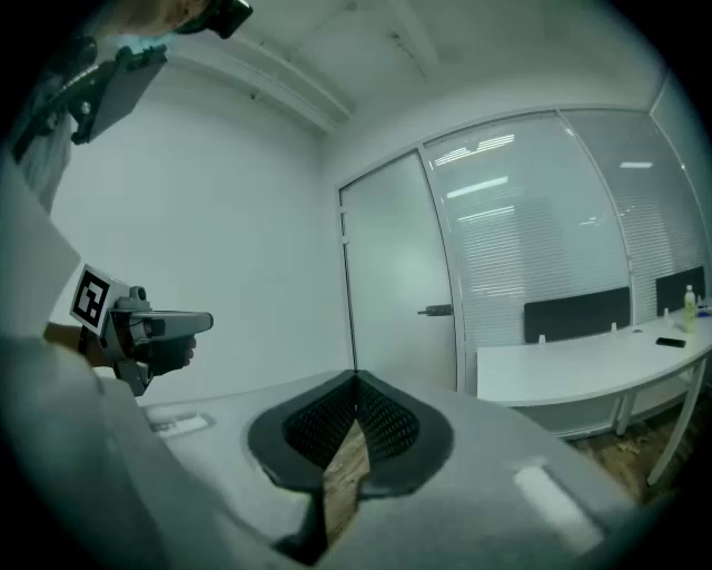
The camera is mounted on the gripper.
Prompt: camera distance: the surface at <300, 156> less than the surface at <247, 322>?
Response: no

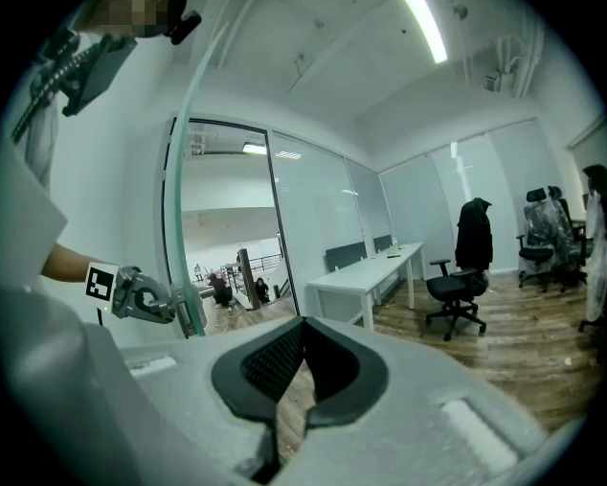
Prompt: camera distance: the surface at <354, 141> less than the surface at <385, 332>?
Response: no

